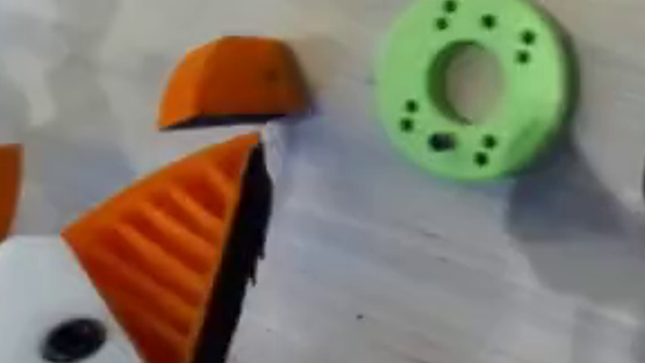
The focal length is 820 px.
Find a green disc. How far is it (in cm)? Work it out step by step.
Pixel: (464, 14)
Opposite edges: (377, 82), (569, 82)
Size in the image = 569 − 377 = 192 px
Real size ≈ 8.8 cm
Depth = focal length × real size / size in the image = 820 × 8.8 / 192 = 37.6 cm
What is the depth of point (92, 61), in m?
0.455
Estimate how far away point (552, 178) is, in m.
0.367
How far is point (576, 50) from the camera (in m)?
0.361
